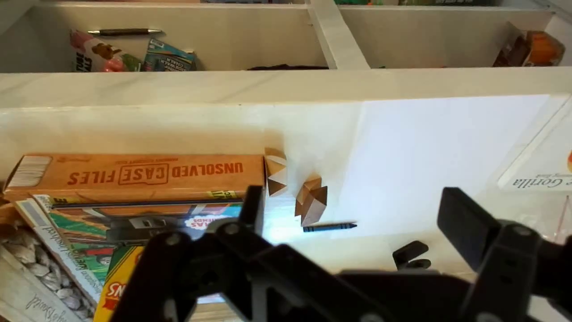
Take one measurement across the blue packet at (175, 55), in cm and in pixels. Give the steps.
True size ≈ 9.2 cm
Opposite edges: (145, 55), (193, 55)
Size in pixels = 193 − 145 = 48 px
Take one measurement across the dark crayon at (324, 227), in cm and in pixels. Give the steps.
True size ≈ 8.6 cm
Opposite edges: (303, 229), (356, 225)
Size in pixels = √((356 − 303)² + (229 − 225)²) = 53 px
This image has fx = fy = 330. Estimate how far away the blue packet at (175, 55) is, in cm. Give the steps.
Depth = focal length × true size / size in pixels = 330 × 9.2 / 48 = 63.2 cm
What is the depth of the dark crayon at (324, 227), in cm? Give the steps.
Depth = focal length × true size / size in pixels = 330 × 8.6 / 53 = 53.5 cm
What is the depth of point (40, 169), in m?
0.331
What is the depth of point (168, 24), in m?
0.651
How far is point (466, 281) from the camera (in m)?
0.091
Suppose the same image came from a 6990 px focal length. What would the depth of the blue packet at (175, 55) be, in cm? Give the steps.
Depth = focal length × true size / size in pixels = 6990 × 9.2 / 48 = 1339.7 cm
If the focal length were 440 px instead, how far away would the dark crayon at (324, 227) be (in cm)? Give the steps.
Depth = focal length × true size / size in pixels = 440 × 8.6 / 53 = 71.4 cm
